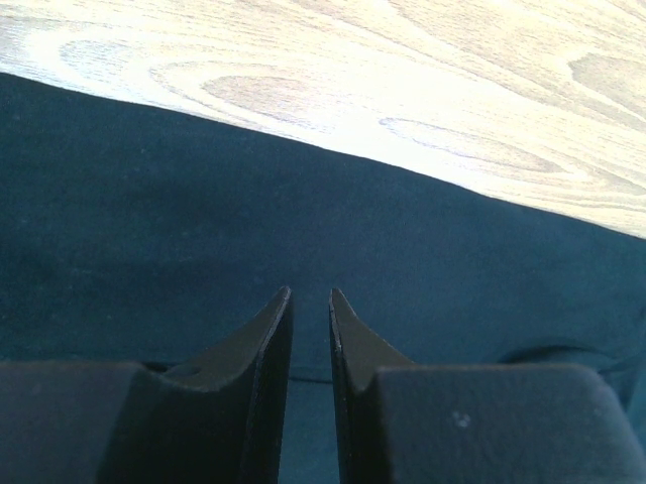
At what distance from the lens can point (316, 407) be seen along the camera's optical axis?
22.6 centimetres

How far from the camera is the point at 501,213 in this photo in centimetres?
26.2

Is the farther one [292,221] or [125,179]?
[292,221]

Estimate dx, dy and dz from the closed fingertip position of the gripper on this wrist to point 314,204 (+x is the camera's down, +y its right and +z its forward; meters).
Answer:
(-0.041, 0.000, 0.062)

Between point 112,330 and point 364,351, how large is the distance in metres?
0.144

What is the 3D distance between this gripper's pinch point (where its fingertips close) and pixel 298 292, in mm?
66

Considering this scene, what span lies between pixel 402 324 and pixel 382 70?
0.148 m

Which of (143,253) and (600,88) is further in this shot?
(600,88)

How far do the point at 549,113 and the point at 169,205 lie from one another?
0.832ft

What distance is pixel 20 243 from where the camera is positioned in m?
0.164

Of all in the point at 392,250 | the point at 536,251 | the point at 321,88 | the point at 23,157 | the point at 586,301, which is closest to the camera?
the point at 23,157

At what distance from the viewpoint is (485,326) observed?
0.271 m

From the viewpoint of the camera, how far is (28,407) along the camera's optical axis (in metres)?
0.032

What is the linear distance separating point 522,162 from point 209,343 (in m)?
0.229

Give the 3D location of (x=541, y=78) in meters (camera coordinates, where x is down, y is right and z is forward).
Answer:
(-0.113, 0.145, 0.262)

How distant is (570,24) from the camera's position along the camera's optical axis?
0.871ft

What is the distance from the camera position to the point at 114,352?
18.3 cm

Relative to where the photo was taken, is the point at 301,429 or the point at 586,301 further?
the point at 586,301

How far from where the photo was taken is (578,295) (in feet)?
0.992

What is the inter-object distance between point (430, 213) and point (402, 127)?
0.054 meters

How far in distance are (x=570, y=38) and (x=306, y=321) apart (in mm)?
261

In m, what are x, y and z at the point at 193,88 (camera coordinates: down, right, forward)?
(-0.073, -0.061, 0.181)

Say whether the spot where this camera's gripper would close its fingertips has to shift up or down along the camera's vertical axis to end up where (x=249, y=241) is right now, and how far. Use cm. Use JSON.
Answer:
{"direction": "up", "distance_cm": 2.1}

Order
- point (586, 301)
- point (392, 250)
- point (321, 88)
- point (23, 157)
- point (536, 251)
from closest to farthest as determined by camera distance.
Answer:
point (23, 157) → point (321, 88) → point (392, 250) → point (536, 251) → point (586, 301)

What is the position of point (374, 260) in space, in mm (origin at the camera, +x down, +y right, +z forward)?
(8, 29, 229)

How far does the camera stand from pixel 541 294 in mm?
287

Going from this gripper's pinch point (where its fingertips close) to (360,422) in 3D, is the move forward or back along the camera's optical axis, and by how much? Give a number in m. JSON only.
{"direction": "back", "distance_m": 0.102}
